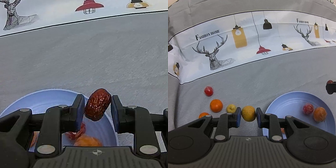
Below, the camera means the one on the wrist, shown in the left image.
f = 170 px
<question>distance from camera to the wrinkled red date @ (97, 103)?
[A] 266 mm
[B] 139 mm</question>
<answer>B</answer>
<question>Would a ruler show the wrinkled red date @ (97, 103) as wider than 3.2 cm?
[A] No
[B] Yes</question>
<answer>A</answer>
